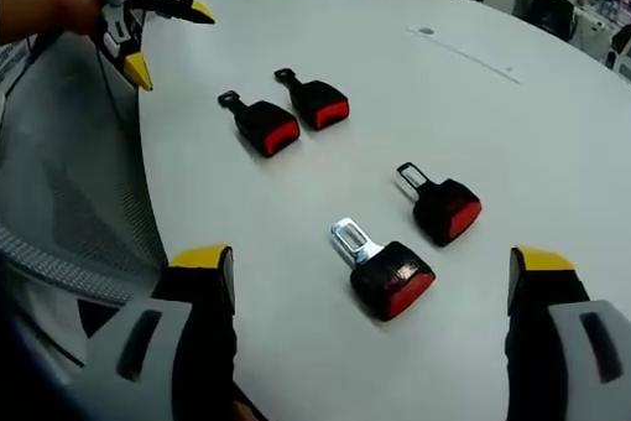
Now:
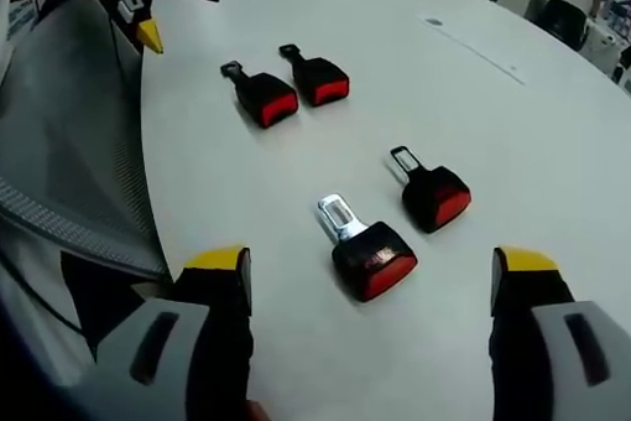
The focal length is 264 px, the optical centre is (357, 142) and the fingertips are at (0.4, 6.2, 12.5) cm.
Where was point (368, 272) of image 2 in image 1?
[389, 292]
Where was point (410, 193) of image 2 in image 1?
[421, 209]
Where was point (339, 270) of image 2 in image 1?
[358, 292]
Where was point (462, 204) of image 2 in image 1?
[473, 214]
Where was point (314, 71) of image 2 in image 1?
[313, 94]
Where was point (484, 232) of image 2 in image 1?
[497, 238]
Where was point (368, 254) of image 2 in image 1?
[385, 274]
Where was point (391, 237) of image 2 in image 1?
[407, 255]
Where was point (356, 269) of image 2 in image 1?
[376, 290]
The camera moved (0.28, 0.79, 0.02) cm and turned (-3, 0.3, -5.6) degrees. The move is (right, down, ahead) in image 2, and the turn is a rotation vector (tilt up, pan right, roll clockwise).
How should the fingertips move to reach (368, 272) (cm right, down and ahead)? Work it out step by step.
Same point in image 1: (389, 292)
Lens distortion: too large to triangulate
Estimated depth ~ 16.7 cm
Right of the camera ~ 0.8 cm
Down from the camera ~ 9.0 cm
Offset = (right, down, depth) - fingertips = (0.8, 9.0, 16.7) - (0.4, 6.2, 12.5) = (0.4, 2.8, 4.2) cm
If I closed now, would that point be between the fingertips? no
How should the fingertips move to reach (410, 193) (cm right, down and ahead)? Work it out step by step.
Same point in image 1: (421, 209)
Lens distortion: small
Corrected for the turn = (421, 209) rotated by (3, -0.3, 5.6) degrees = (413, 200)
Shift in y = 200 - 193 = 7 px, too small to triangulate
Estimated depth ~ 22.9 cm
Right of the camera = (x - centre x) * depth / focal length = (410 - 357) * 22.9 / 264 = 4.6 cm
Down from the camera = (y - centre y) * depth / focal length = (193 - 142) * 22.9 / 264 = 4.4 cm
Offset = (right, down, depth) - fingertips = (4.6, 4.4, 22.9) - (0.4, 6.2, 12.5) = (4.2, -1.8, 10.4) cm
If I closed now, would that point be between the fingertips? no
